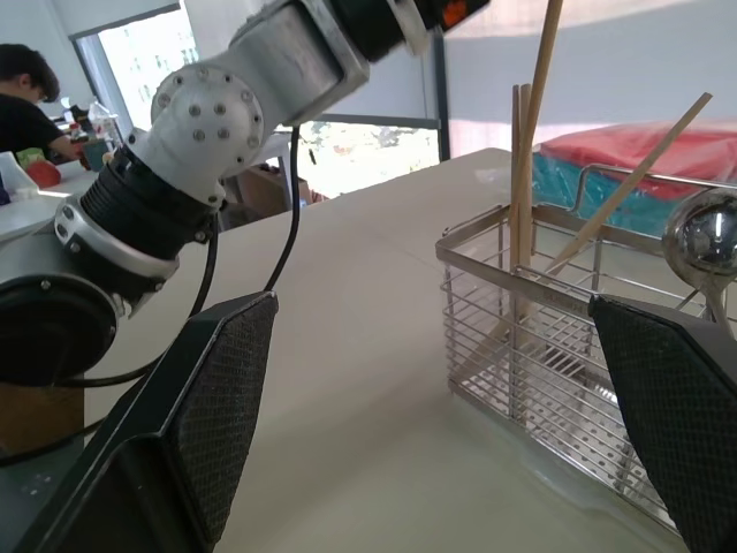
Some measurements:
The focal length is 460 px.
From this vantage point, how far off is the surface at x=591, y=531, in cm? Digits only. 25.7
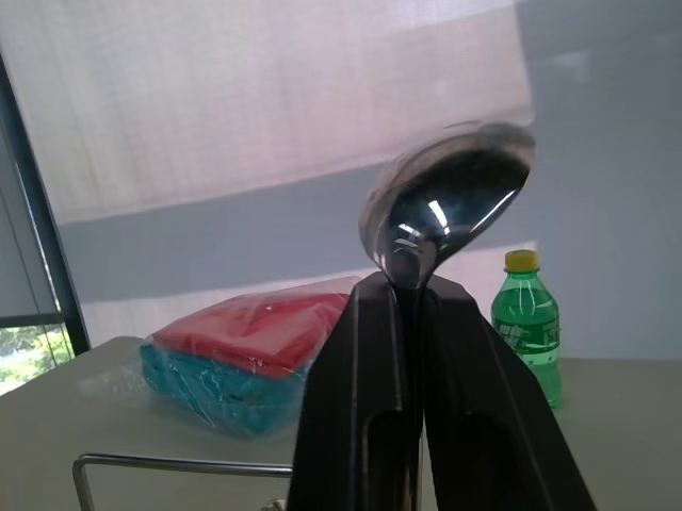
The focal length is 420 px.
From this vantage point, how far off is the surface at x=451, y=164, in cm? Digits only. 9.1
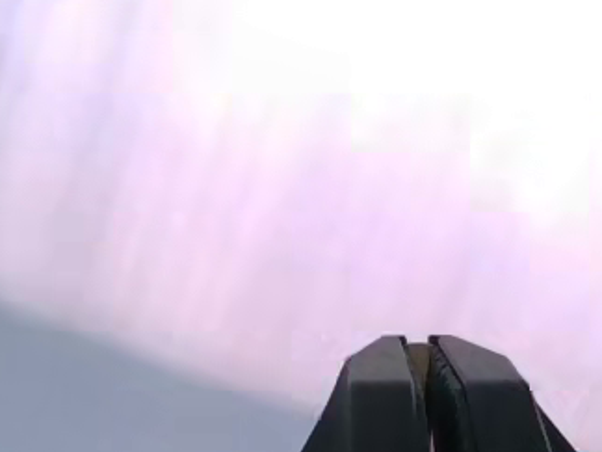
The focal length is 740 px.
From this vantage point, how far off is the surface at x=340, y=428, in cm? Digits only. 7.4
